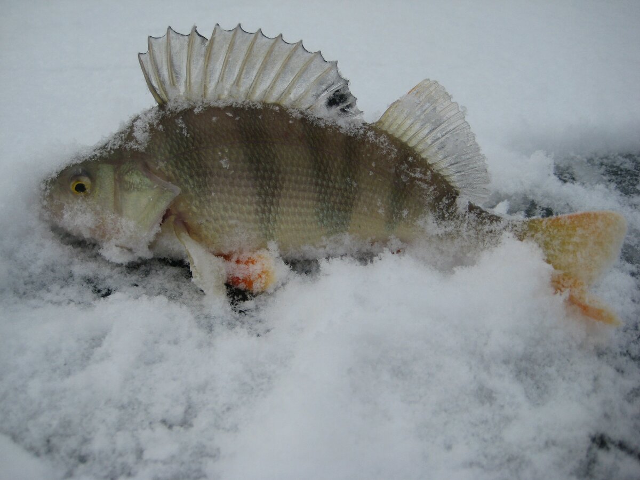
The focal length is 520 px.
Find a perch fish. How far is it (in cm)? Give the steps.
Location: (295, 173)
Endpoints: (76, 159), (622, 217)
Apparent span = sqrt((622 - 76)^2 + (217 - 159)^2) = 549 px
True span ≈ 20.5 cm
Depth = focal length * true span / apparent span = 520 * 20.5 / 549 = 19.4 cm
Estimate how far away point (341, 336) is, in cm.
16.3
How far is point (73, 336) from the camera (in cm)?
16.2
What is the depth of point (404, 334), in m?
0.17
